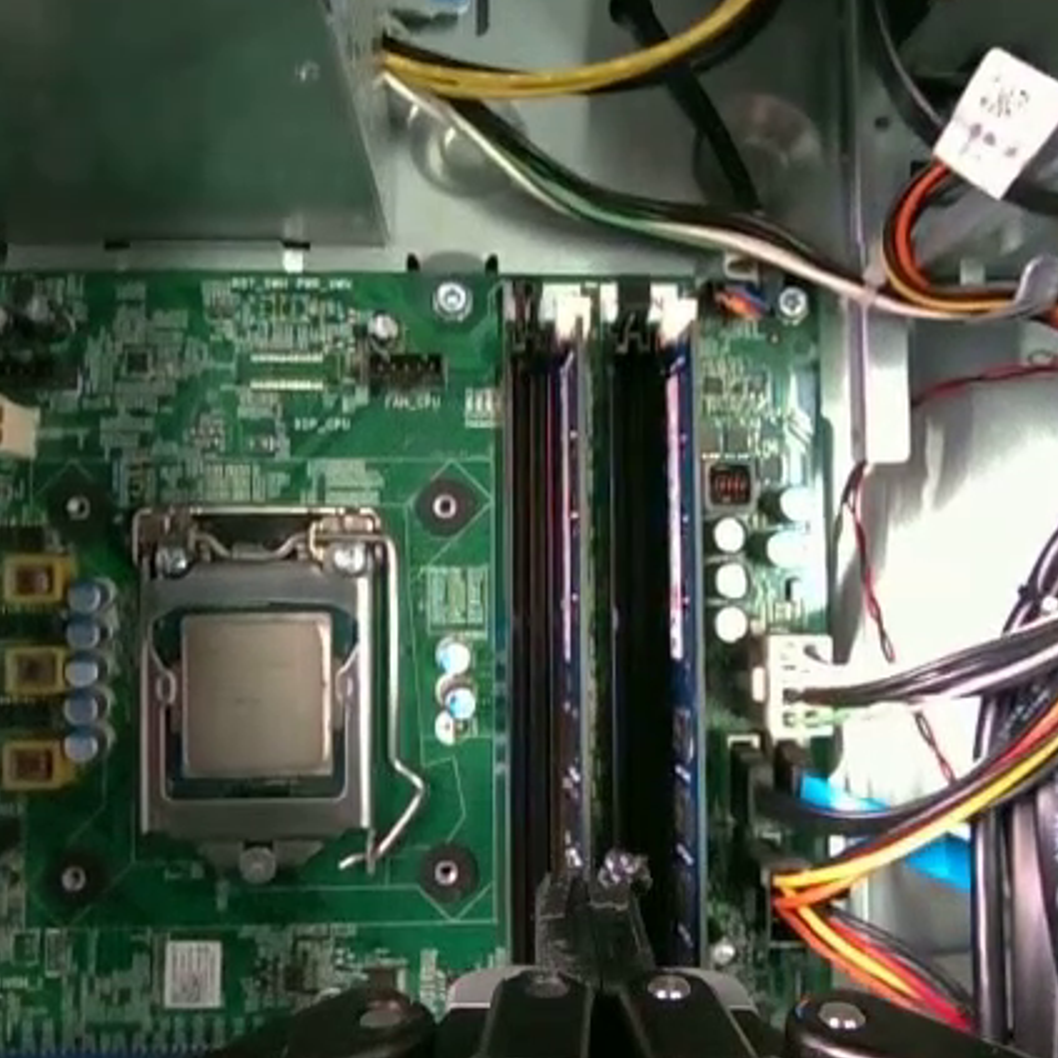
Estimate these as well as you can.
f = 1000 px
Input: What's the minimum gripper opening that fits around the square silver processor located at (256, 669) (centimetres)?
Output: Somewhere near 2.9 centimetres.
Input: I want to know how far the green motherboard located at (71, 523) is from the square silver processor located at (256, 669). (Unit: centimetres)
Output: They're about 4.9 centimetres apart.
